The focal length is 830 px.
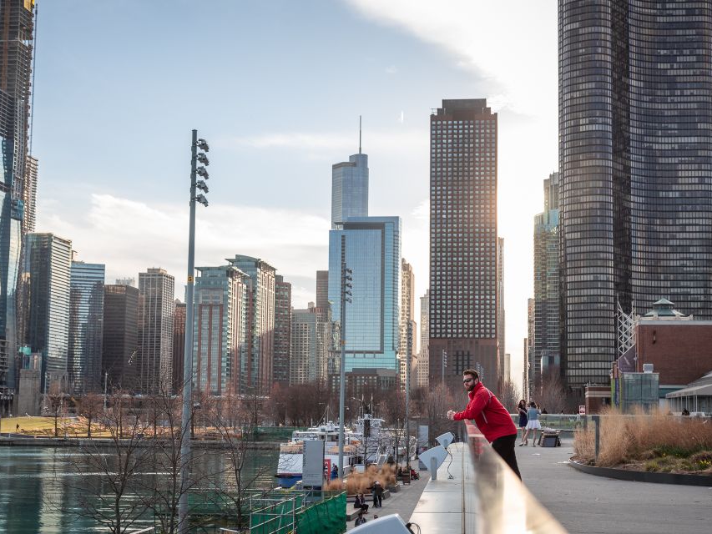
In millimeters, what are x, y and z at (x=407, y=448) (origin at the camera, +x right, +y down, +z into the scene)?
(3796, 13311, 60726)

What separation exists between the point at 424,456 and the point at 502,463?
791 inches

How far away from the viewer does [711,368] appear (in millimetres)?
73674

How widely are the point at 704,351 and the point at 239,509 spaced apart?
54.8m

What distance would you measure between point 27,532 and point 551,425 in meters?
38.1

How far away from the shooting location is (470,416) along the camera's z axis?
34.9 ft

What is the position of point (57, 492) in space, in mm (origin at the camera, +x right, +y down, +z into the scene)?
(-23398, 17672, 64779)

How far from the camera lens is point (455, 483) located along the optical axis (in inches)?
367

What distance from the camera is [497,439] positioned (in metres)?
11.0

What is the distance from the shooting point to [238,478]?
35.8 m

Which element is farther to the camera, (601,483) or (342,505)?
(342,505)

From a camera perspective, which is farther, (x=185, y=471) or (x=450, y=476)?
(x=185, y=471)

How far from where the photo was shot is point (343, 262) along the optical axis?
2119 inches

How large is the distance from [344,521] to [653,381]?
83.9 ft

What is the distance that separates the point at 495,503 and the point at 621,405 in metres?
41.5

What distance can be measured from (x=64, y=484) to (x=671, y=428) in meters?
20.7

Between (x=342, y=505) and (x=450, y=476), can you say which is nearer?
(x=450, y=476)

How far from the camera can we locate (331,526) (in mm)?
33062

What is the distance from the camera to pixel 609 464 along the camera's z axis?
80.4 feet

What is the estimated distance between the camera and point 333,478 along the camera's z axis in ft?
232

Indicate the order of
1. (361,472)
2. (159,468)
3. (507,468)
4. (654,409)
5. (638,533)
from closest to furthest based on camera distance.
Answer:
(507,468) → (638,533) → (654,409) → (361,472) → (159,468)

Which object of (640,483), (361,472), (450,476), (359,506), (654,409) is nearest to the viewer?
(450,476)

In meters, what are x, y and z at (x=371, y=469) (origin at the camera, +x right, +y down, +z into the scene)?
(1.12, 15.15, 62.00)
